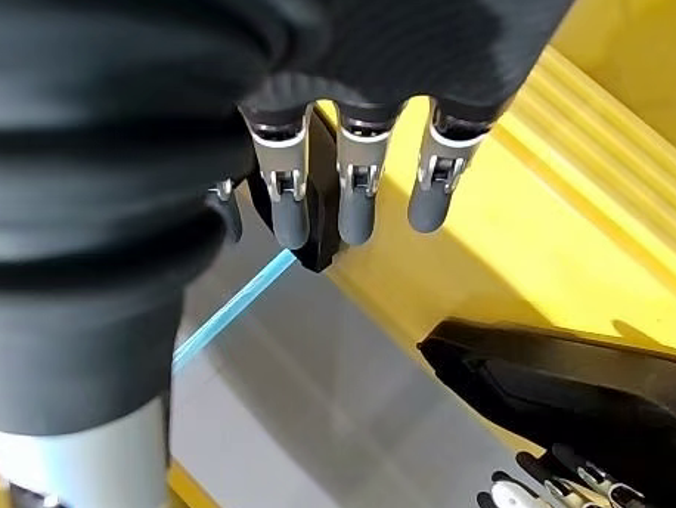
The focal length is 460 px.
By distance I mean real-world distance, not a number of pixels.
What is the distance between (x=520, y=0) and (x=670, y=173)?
19.6 centimetres

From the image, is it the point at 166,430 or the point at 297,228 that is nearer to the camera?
the point at 166,430

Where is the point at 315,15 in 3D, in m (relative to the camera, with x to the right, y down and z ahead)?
(-0.003, -0.028, 0.060)

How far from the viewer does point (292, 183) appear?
161 millimetres

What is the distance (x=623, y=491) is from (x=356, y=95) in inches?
13.17

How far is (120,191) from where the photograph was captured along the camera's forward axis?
51mm

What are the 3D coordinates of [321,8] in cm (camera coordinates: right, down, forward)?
(-0.2, -2.9, 6.0)

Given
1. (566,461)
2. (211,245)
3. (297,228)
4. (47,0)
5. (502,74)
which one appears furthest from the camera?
(566,461)

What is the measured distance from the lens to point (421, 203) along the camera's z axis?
0.548 feet

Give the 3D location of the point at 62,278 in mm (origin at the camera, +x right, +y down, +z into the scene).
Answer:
(-31, 3, 53)

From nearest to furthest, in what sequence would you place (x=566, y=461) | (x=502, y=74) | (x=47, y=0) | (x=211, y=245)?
(x=47, y=0)
(x=211, y=245)
(x=502, y=74)
(x=566, y=461)

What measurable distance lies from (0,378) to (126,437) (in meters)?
0.019

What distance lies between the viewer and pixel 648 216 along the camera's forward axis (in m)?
0.219

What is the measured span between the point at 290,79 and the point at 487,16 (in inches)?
1.23

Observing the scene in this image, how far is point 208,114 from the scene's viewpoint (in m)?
0.058

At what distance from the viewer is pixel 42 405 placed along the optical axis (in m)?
0.059

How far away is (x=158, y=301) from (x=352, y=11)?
0.153 feet

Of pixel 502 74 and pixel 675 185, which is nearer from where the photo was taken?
pixel 502 74

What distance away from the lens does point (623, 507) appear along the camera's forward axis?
0.276 metres

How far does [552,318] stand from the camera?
1.181 feet

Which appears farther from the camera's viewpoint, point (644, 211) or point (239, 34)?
point (644, 211)

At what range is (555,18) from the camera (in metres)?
0.080

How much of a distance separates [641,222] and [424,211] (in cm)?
12.0
